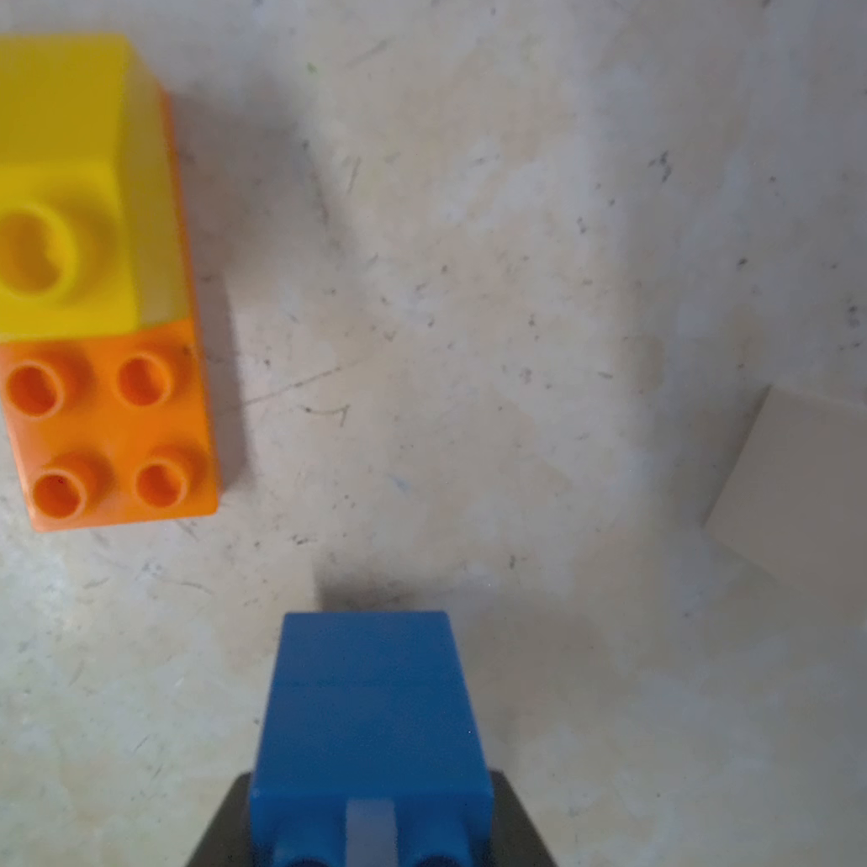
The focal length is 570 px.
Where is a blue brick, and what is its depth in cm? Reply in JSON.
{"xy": [372, 720], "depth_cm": 8.3}
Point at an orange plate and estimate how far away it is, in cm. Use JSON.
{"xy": [108, 415], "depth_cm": 8.9}
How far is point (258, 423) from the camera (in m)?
0.103
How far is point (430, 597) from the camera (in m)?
0.120
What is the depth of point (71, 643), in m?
0.113
